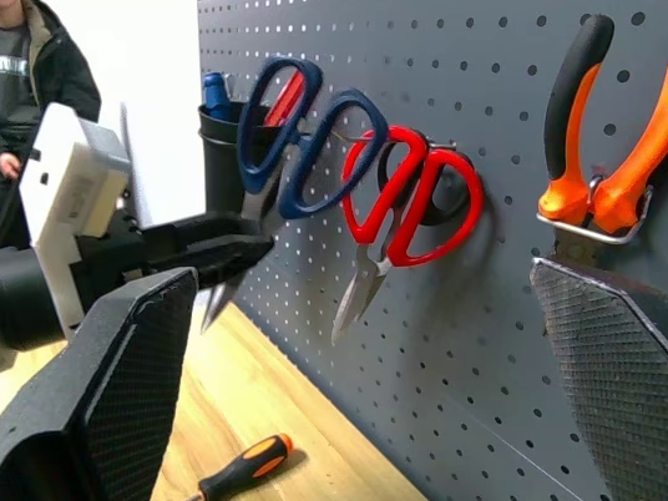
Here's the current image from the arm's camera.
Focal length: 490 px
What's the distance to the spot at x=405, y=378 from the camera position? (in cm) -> approx. 43.2 centimetres
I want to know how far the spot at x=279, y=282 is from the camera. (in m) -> approx. 0.602 metres
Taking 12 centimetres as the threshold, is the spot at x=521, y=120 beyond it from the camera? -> yes
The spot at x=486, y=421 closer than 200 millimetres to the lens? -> no
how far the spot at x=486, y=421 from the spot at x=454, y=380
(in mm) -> approx. 37 millimetres
